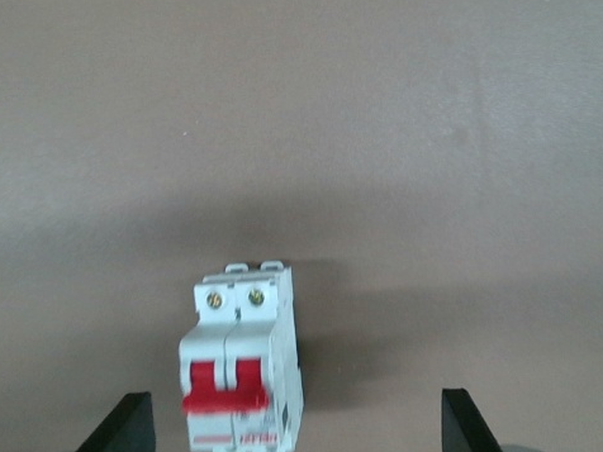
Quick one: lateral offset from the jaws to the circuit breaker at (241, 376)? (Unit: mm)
Left 23 mm
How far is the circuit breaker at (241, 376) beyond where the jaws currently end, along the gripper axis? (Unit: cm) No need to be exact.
2 cm
